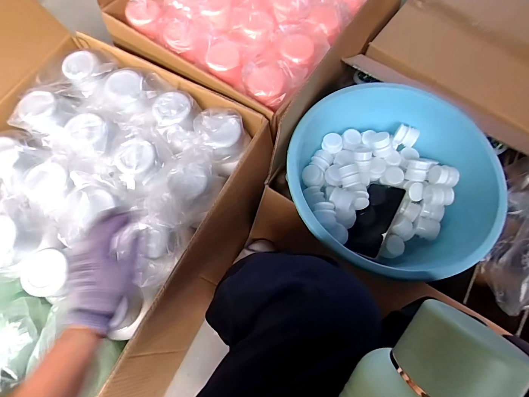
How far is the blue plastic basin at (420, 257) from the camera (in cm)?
57.7
